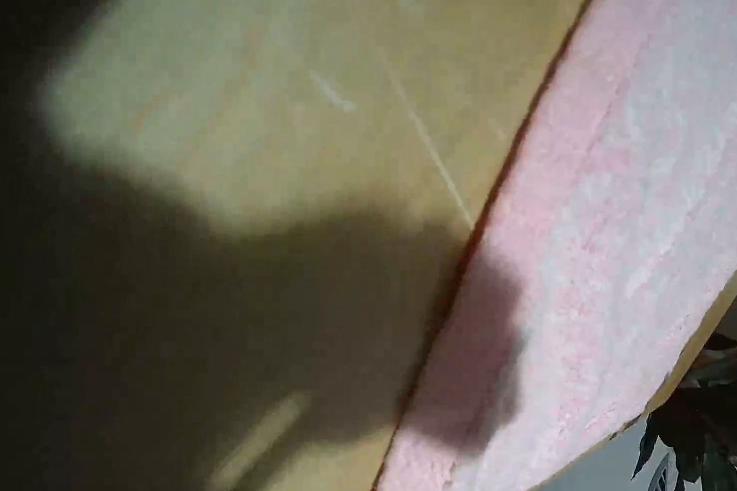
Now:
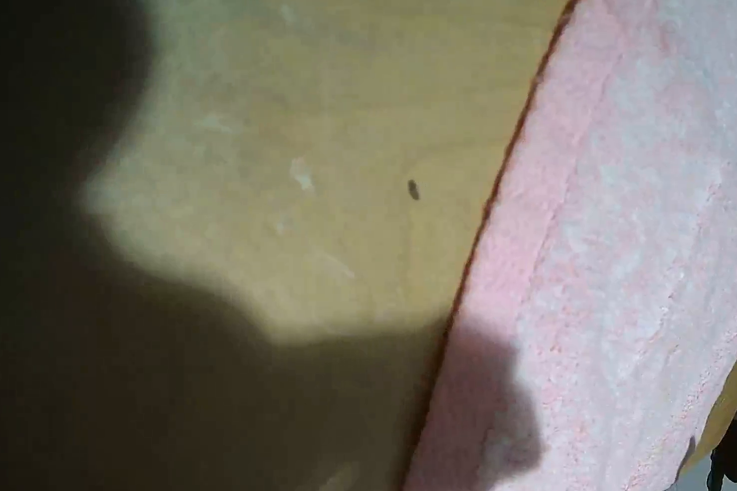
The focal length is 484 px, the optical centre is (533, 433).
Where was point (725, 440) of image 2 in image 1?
[665, 404]
